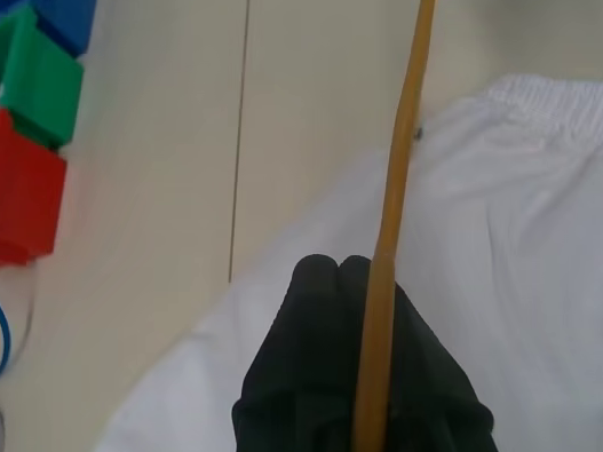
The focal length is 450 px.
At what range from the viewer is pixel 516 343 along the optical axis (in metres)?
0.202

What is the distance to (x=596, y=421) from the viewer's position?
0.183 meters

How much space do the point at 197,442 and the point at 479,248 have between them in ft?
0.656

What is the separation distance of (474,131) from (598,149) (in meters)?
0.058

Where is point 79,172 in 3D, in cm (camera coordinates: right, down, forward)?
(-22.3, -5.4, 45.1)

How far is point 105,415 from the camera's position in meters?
0.322

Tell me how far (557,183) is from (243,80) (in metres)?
0.266

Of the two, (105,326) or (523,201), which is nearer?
(523,201)

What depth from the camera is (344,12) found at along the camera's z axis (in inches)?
14.19

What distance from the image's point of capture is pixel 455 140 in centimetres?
24.1

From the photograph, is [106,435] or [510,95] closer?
[510,95]

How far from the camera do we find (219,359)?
280 millimetres

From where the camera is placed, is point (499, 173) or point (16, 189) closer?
point (499, 173)

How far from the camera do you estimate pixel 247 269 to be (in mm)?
308

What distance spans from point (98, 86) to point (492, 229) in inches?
17.45

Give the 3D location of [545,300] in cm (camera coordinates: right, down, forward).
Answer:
(11.1, 3.4, 20.2)

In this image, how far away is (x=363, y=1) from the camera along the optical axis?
35.5 cm
